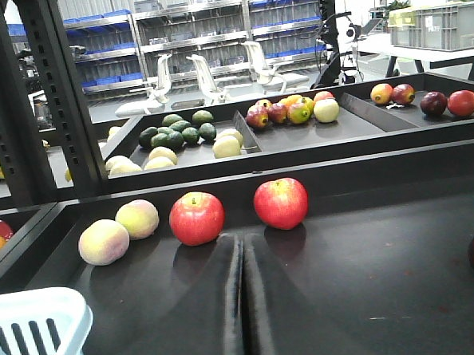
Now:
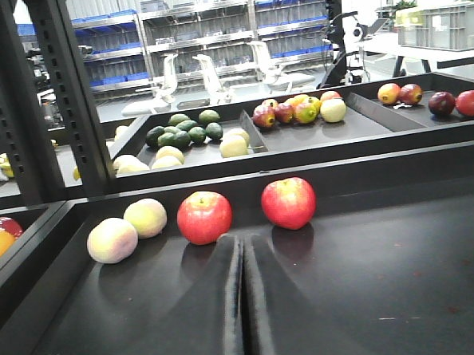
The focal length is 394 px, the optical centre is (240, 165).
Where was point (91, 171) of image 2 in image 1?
[82, 173]
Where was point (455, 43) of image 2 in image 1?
[447, 43]
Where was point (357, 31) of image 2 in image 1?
[350, 31]
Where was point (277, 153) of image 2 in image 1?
[270, 153]
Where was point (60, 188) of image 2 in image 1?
[51, 190]
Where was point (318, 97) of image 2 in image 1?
[312, 97]
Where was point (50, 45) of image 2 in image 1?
[41, 46]
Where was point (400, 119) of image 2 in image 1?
[393, 119]
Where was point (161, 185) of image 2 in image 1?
[154, 186]
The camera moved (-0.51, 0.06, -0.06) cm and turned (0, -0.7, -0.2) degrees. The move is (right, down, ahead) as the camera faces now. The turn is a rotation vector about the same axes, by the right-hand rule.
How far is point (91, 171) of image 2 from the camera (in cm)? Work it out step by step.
Same point in image 1: (82, 173)
Lens distortion: small
Without the rotation = (82, 173) rotated by (0, 0.7, 0.2) degrees = (88, 172)
Parallax in x = 88 - 91 = -3 px, too small to triangulate
Depth ~ 83.1 cm
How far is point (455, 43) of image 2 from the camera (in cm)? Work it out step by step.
Same point in image 1: (447, 43)
Lens distortion: small
Without the rotation = (447, 43) rotated by (0, 0.7, 0.2) degrees = (454, 43)
Parallax in x = 454 - 455 = -1 px, too small to triangulate
Depth ~ 201.2 cm
